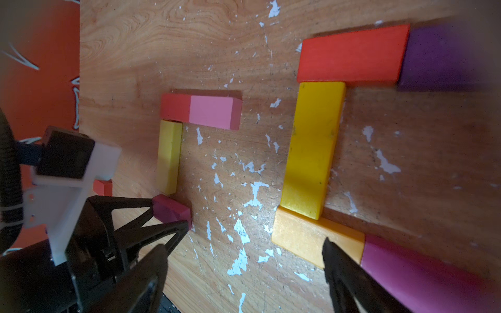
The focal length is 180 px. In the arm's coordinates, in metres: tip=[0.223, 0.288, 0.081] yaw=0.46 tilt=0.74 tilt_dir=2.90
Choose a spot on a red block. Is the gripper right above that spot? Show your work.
Red block: pixel (352, 53)
Where the gripper would land: (284, 221)
Error right in the picture: about 0.044 m
Error up in the picture: about 0.109 m
Picture right, in the arm's axes = (cos(yaw), sin(yaw)) = (cos(0.46), sin(0.46)) = (0.896, 0.444)
Picture up, in the arm's axes = (-sin(yaw), cos(yaw)) = (-0.444, 0.896)
Move = error right * picture right + error up * picture up = 0.044 * (0.896, 0.444) + 0.109 * (-0.444, 0.896) = (-0.009, 0.117) m
Target = tip + move = (0.223, 0.288) + (-0.009, 0.117) = (0.214, 0.405) m
Length of the move = sqrt((-0.009)^2 + 0.117^2) = 0.117 m
Lined up (within 0.02 m)? 0.117 >= 0.02, so no
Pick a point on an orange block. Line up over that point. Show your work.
Orange block: pixel (298, 235)
Where the gripper would land: (284, 221)
Error right in the picture: about 0.011 m
Error up in the picture: about -0.008 m
Picture right, in the arm's axes = (cos(yaw), sin(yaw)) = (cos(0.46), sin(0.46)) = (0.896, 0.444)
Picture up, in the arm's axes = (-sin(yaw), cos(yaw)) = (-0.444, 0.896)
Move = error right * picture right + error up * picture up = 0.011 * (0.896, 0.444) + (-0.008) * (-0.444, 0.896) = (0.013, -0.002) m
Target = tip + move = (0.223, 0.288) + (0.013, -0.002) = (0.236, 0.286) m
Length of the move = sqrt(0.013^2 + (-0.002)^2) = 0.013 m
Lined up already (within 0.02 m)? 0.013 < 0.02, so yes
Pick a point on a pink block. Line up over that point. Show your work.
Pink block: pixel (211, 112)
Where the gripper would land: (284, 221)
Error right in the picture: about -0.078 m
Error up in the picture: about 0.088 m
Picture right, in the arm's axes = (cos(yaw), sin(yaw)) = (cos(0.46), sin(0.46)) = (0.896, 0.444)
Picture up, in the arm's axes = (-sin(yaw), cos(yaw)) = (-0.444, 0.896)
Move = error right * picture right + error up * picture up = -0.078 * (0.896, 0.444) + 0.088 * (-0.444, 0.896) = (-0.109, 0.044) m
Target = tip + move = (0.223, 0.288) + (-0.109, 0.044) = (0.114, 0.332) m
Length of the move = sqrt((-0.109)^2 + 0.044^2) = 0.118 m
Lined up already (within 0.02 m)? 0.118 >= 0.02, so no
